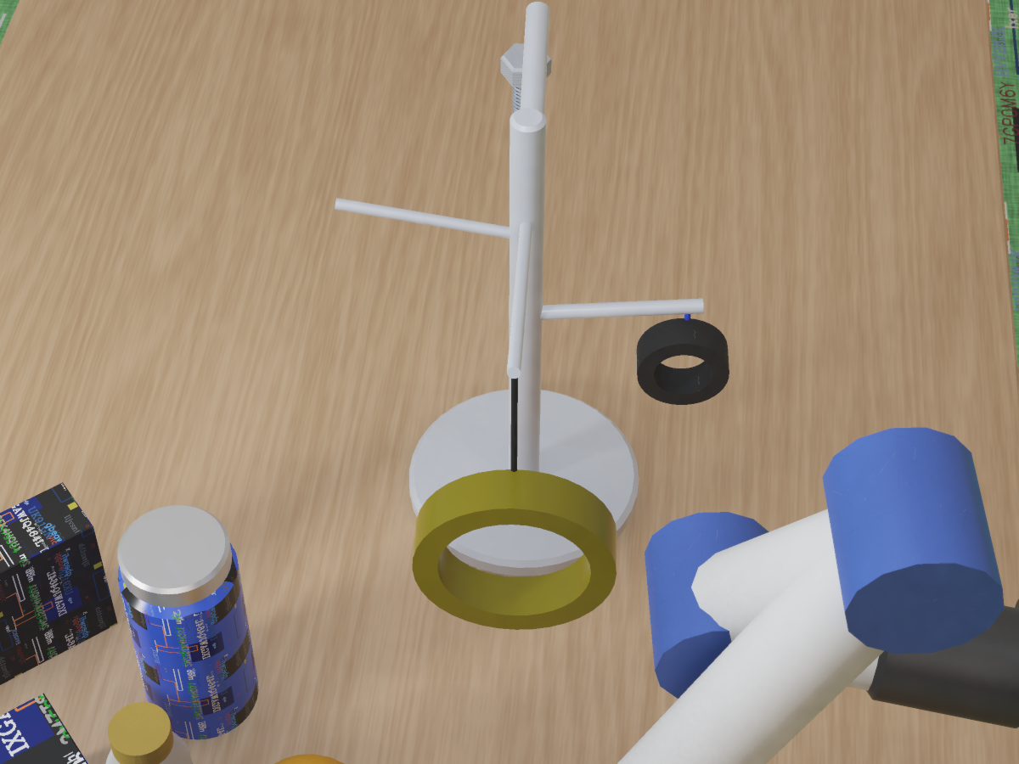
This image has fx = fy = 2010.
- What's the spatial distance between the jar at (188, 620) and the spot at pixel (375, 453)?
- Approx. 24.7 cm
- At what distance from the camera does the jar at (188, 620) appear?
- Approx. 100.0 cm
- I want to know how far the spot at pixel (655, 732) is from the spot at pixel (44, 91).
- Approx. 80.0 cm
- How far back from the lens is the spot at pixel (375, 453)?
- Approx. 122.2 cm
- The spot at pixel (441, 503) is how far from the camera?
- Approx. 97.9 cm
